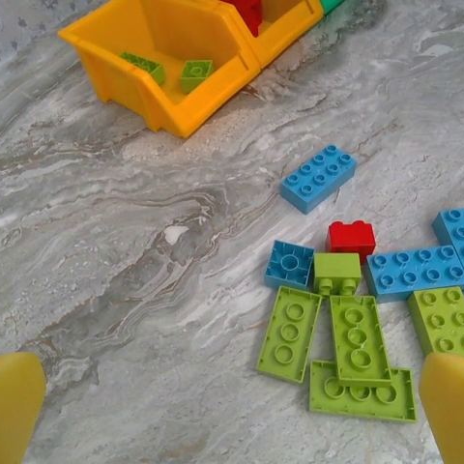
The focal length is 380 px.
Q1. Does the lime green brick seen at (283, 358) lie on the left-hand or right-hand side of the gripper?
A1. right

Q2. depth of the studded blue brick seen at (331, 168)
Answer in centimetres. A rough figure will do.
A2. 33cm

Q3. Depth to the lime green brick seen at (283, 358), please. Answer in centimetres. A rough figure will do.
A3. 26cm

Q4. How far in the gripper's pointing direction does the light blue brick seen at (392, 275) lie beyond the fingertips? Answer in centimetres. A rough figure will do.
A4. 16cm

Q5. Which direction and how far sideways to align the fingertips with the studded blue brick seen at (331, 168)? Answer in centimetres. A rough figure will do.
A5. right: 9cm

Q6. L/R offset to the light blue brick seen at (392, 275) from the tips? Answer in centimetres. A rough figure will do.
A6. right: 12cm

